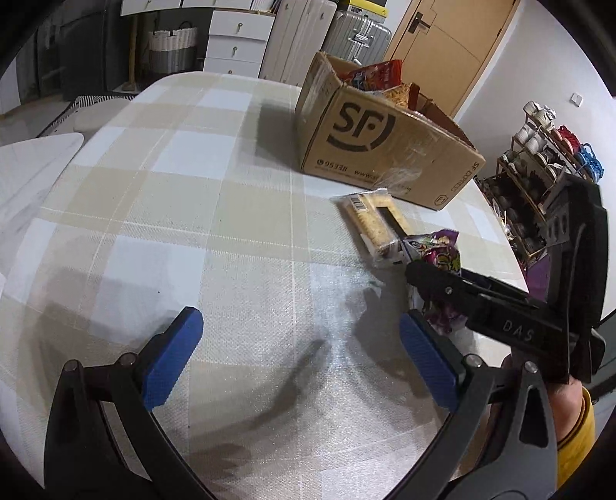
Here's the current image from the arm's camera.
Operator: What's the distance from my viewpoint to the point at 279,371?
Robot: 14.6 cm
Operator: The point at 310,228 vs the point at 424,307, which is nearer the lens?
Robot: The point at 424,307
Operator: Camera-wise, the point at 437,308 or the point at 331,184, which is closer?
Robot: The point at 437,308
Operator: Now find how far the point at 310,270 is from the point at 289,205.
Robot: 7.2 cm
